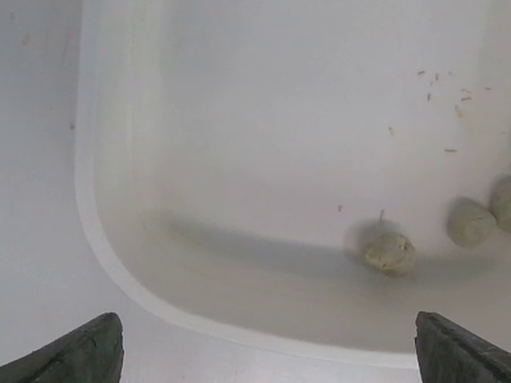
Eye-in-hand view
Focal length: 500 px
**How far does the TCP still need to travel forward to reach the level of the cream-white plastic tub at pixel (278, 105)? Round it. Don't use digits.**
twenty-one centimetres

